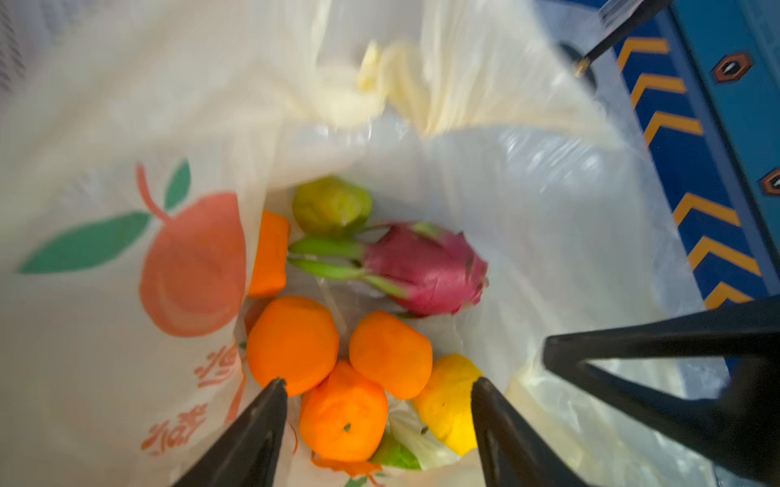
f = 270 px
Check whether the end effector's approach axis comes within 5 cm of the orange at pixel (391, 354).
No.
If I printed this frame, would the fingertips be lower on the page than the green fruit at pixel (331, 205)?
Yes.
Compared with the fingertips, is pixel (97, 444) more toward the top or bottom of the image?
Bottom.
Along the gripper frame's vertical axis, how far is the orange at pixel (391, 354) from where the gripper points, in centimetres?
10.1 cm down.
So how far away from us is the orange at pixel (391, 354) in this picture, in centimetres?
23.5 cm.
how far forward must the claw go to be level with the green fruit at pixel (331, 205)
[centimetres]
16.2 cm.
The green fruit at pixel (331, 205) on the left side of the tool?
Yes.
